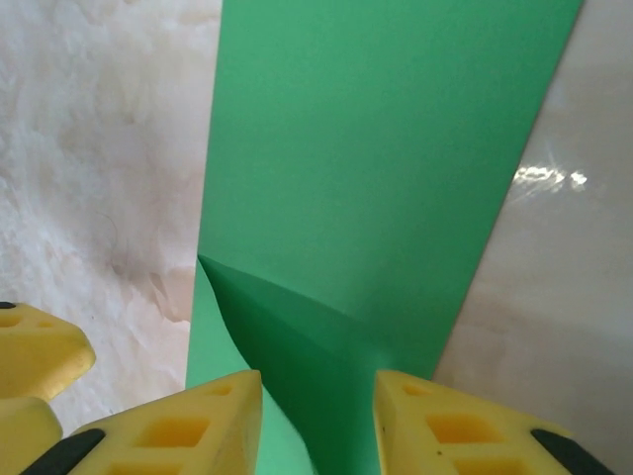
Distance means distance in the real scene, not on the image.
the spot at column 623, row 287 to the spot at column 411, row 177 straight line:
46 mm.
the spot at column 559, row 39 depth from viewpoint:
70 mm.
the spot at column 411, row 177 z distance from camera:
91 mm.
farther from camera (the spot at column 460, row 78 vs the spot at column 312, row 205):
The spot at column 312, row 205.
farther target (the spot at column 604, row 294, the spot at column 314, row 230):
The spot at column 314, row 230.
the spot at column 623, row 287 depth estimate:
71 mm.
